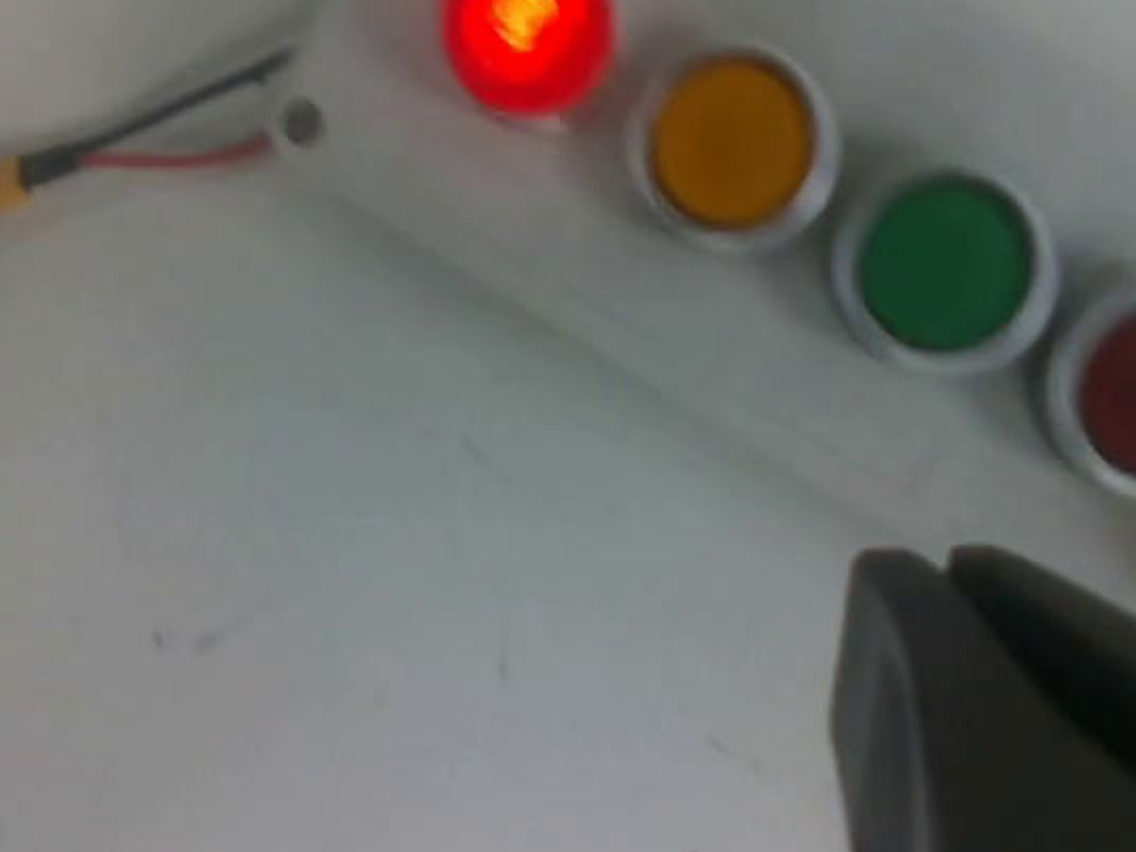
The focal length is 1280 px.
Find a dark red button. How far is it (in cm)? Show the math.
Position in the image: (1107, 393)
Edges: (1107, 335), (1107, 460)
Size in the image = 460 - 335 = 125 px
Actual size ~ 1.8 cm
Distance = focal length * actual size / size in the image = 1280 * 1.8 / 125 = 18.4 cm
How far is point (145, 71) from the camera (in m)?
0.292
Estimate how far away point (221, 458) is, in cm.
29.4
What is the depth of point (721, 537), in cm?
27.3
